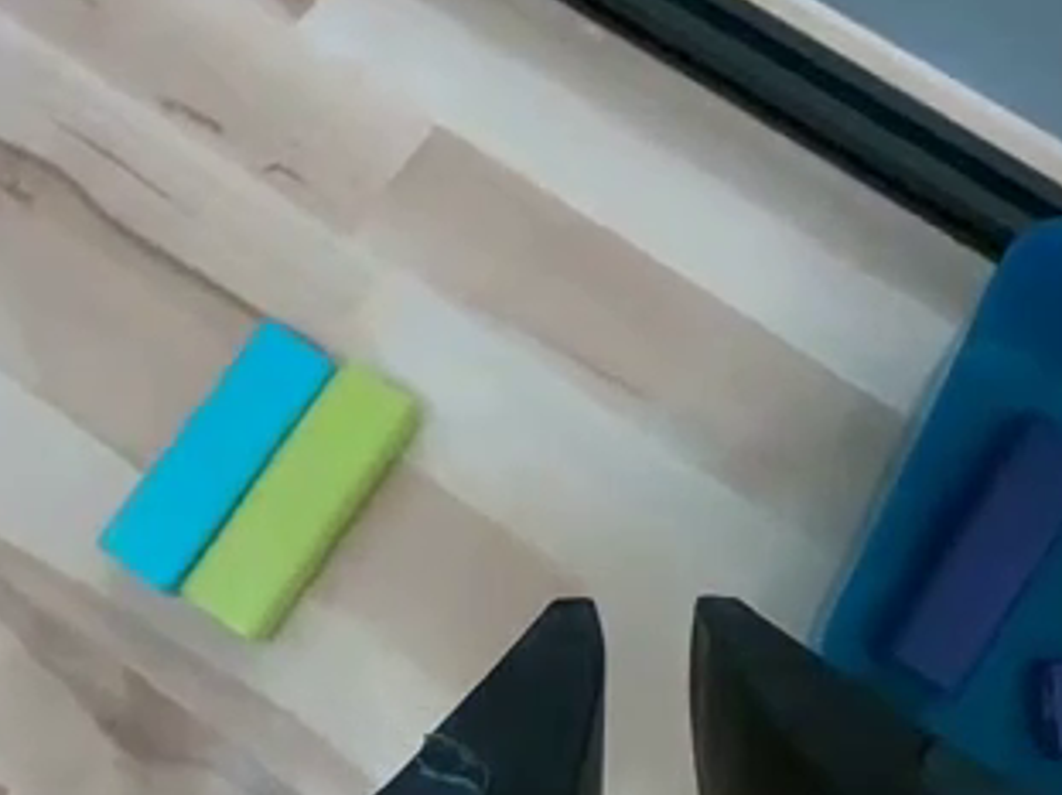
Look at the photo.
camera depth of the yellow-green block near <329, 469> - 0.29 m
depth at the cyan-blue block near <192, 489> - 0.29 m
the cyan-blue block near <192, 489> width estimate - 0.02 m
